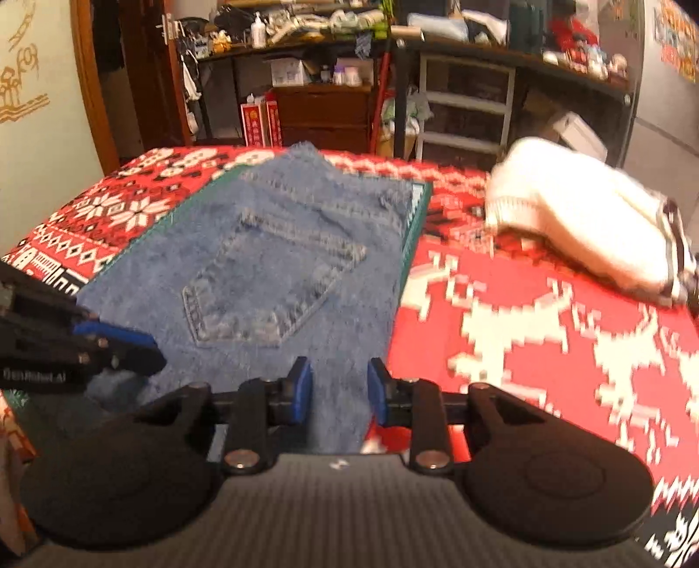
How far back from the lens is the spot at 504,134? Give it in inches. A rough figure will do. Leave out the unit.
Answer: 51
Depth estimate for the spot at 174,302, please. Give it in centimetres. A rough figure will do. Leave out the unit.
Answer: 22
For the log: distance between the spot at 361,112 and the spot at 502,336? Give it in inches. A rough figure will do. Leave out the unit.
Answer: 54
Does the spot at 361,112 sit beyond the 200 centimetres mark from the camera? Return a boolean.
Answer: false
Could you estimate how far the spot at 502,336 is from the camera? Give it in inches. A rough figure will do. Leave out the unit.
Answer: 8
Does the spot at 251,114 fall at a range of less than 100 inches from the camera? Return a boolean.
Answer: true
